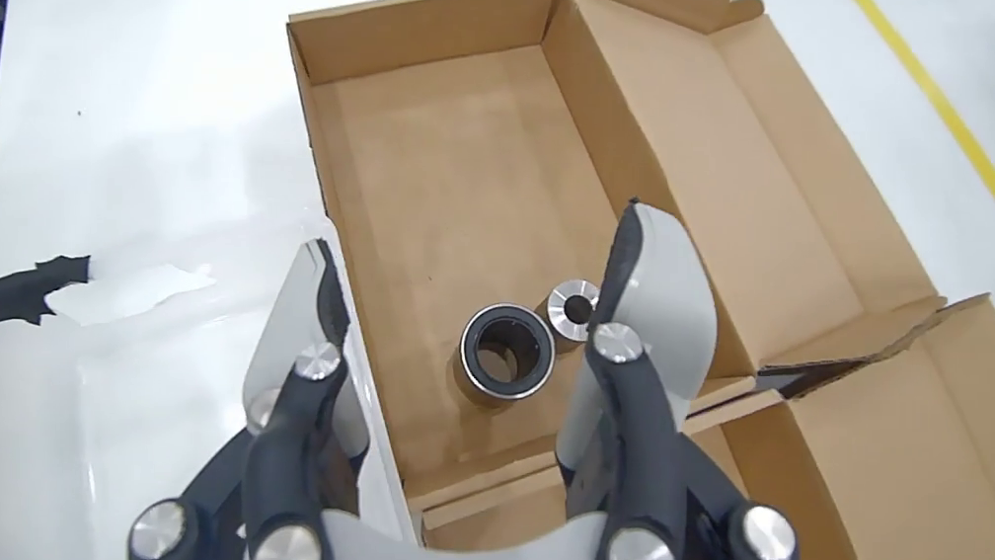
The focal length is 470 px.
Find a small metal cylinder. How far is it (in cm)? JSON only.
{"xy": [503, 360], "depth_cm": 30.1}
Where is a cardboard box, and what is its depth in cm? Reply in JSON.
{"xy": [486, 132], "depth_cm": 37.2}
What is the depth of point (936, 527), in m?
0.267
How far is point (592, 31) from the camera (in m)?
0.339
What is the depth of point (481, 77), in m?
0.390
